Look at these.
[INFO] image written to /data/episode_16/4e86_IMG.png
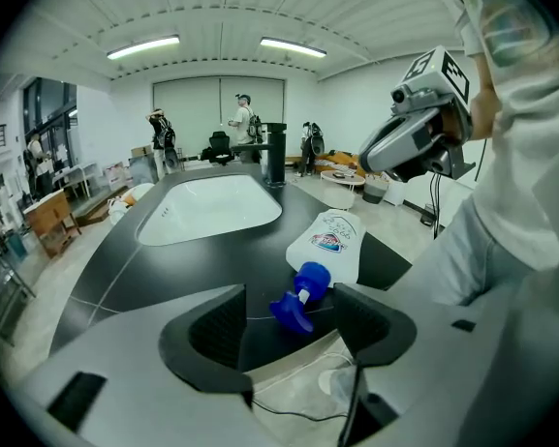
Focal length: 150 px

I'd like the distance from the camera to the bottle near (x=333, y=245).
Approximately 140 mm.

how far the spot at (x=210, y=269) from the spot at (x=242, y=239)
Approximately 66 mm.

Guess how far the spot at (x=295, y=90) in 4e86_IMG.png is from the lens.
Approximately 3381 mm.

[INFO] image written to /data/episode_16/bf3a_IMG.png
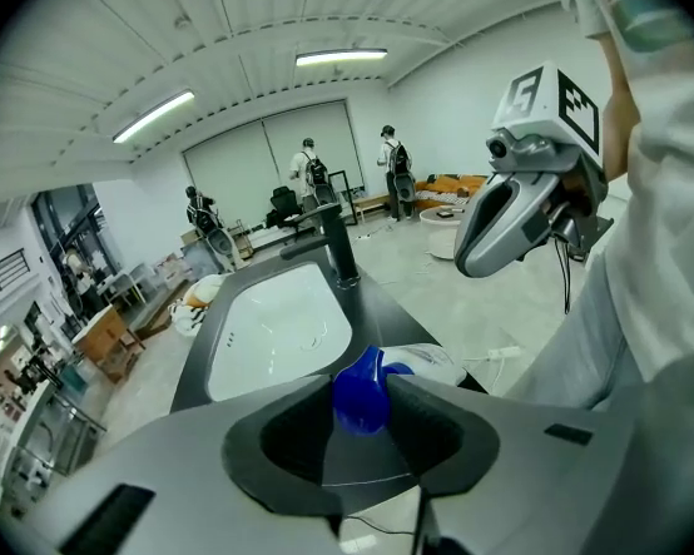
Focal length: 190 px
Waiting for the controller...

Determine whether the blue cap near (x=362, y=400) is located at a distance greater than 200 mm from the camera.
No.

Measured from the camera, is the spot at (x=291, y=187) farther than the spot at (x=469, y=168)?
Yes.

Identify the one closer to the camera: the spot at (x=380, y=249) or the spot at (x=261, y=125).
The spot at (x=380, y=249).

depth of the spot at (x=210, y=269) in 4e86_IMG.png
Approximately 171 mm.

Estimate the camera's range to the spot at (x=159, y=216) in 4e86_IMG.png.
Approximately 342 mm.

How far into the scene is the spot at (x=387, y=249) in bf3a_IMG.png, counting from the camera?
Approximately 2485 mm.

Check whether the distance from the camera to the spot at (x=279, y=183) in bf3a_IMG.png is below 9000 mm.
Yes.

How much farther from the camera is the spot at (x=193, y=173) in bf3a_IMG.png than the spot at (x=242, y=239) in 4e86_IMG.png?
2940 mm.

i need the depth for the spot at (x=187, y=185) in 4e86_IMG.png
Approximately 521 mm.

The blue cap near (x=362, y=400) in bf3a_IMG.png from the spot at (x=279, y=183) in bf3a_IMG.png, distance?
Approximately 4563 mm.

